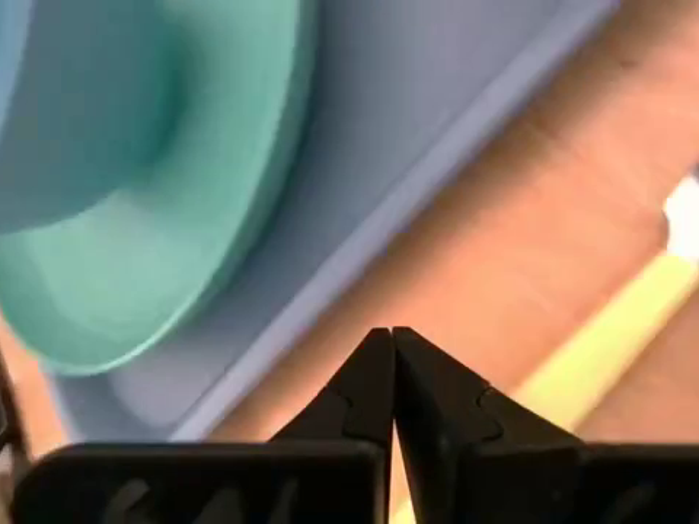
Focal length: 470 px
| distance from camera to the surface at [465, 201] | 13.5 centimeters |
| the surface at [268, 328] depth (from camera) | 16.4 centimeters |
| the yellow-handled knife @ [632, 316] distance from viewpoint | 11.0 centimeters |
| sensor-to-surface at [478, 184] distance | 13.3 centimeters |
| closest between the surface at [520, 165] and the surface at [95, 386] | the surface at [520, 165] |
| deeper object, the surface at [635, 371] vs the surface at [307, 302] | the surface at [307, 302] |
